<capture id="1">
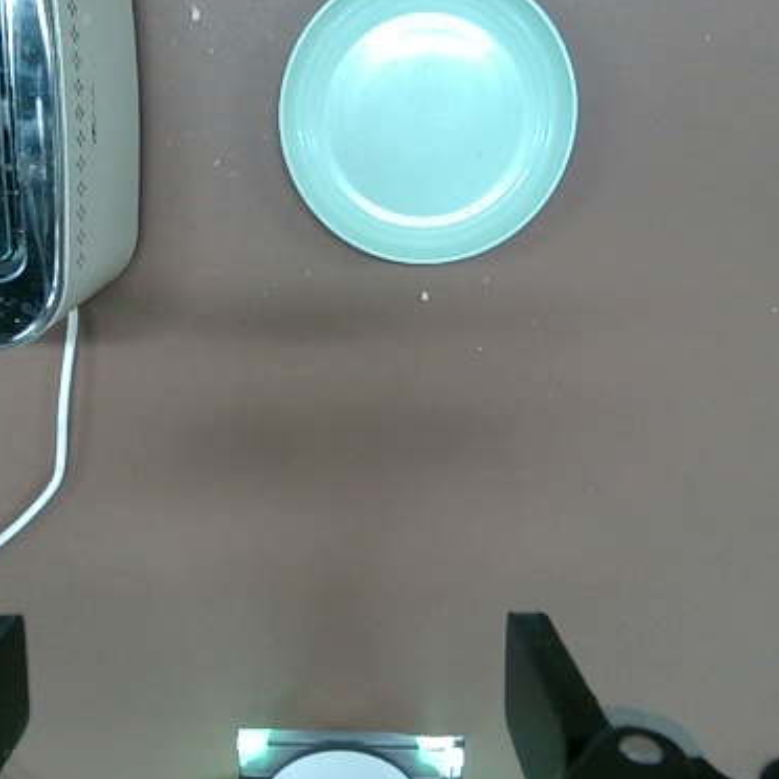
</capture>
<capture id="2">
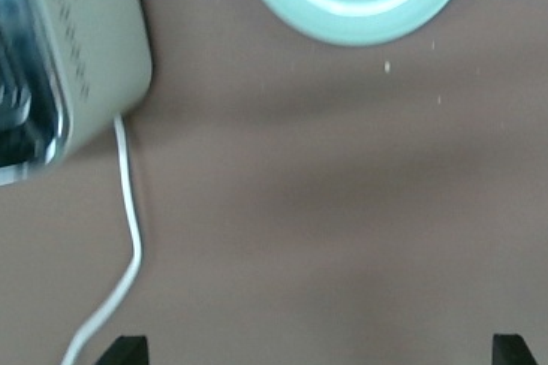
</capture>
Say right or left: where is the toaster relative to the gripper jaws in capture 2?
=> Left.
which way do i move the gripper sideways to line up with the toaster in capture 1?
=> Left.
